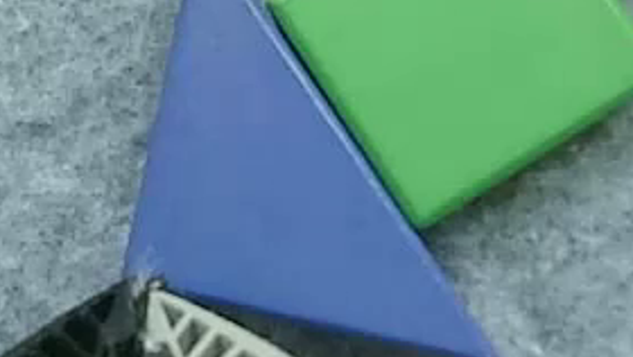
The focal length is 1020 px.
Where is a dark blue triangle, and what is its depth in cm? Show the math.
Pixel: (256, 193)
Opposite edges: (159, 277), (355, 144)
Span in the image = √((355 - 159)² + (277 - 144)²) = 237 px
Physical span ≈ 3.0 cm
Depth = focal length × physical span / span in the image = 1020 × 3.0 / 237 = 12.9 cm
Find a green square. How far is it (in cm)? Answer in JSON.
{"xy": [469, 35], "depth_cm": 12.3}
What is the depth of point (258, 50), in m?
0.127
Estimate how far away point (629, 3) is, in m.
0.130
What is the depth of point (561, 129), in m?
0.121
